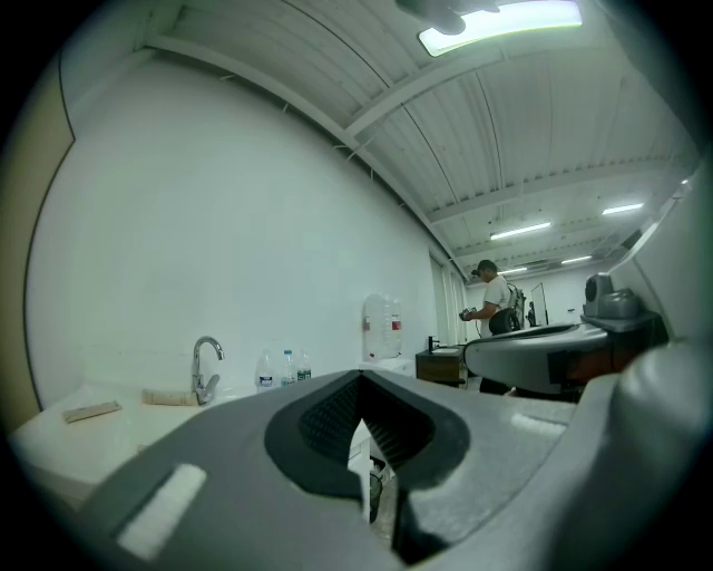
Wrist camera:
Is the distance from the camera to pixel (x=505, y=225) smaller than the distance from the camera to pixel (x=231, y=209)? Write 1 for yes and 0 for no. 0
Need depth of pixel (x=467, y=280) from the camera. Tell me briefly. Close to 466.5 cm.
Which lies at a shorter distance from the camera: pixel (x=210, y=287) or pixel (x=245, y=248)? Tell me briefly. Pixel (x=210, y=287) is closer.
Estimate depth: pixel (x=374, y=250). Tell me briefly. Looks like 149.0 cm.
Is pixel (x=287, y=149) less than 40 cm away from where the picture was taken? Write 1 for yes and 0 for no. 0
